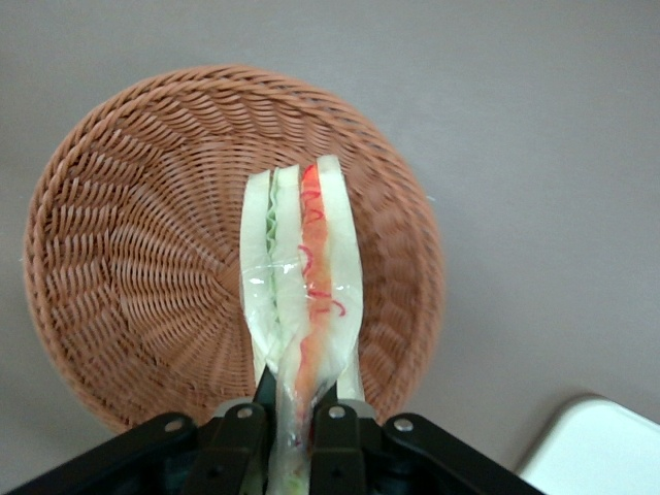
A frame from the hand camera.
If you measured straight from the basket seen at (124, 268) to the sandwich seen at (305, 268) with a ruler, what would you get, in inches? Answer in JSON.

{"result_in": 9.1}

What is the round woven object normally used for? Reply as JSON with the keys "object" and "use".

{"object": "basket", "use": "holding or carrying things such as food"}

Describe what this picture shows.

A black gripper holds a sandwich in clear wrapping over a round brown wicker basket on a grey surface, with part of a white object at the lower right.

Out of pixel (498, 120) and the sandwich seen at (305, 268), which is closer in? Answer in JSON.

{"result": "sandwich seen at (305, 268)"}

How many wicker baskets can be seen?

There is one wicker basket.

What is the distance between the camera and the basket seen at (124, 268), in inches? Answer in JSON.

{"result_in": 12.6}

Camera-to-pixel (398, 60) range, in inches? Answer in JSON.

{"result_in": 11.6}

